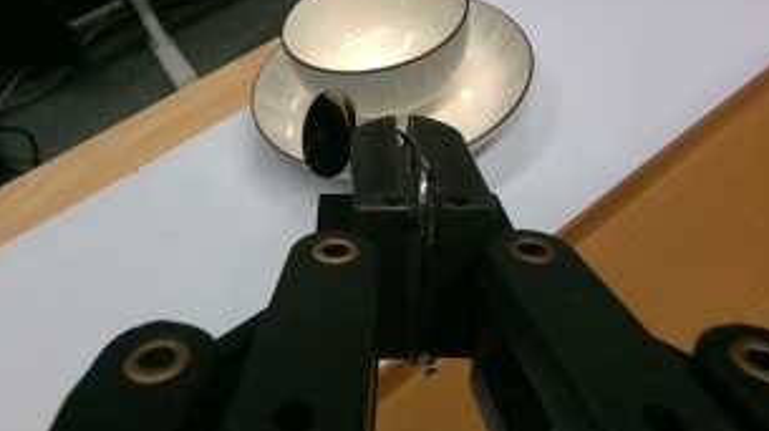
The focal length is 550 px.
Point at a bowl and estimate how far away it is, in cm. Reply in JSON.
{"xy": [374, 34], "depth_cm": 37.5}
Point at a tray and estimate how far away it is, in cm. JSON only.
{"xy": [734, 235], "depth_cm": 25.4}
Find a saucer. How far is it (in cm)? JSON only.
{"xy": [477, 102], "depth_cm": 35.1}
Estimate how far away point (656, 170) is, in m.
0.282
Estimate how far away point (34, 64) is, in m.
1.748
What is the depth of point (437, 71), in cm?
30.3
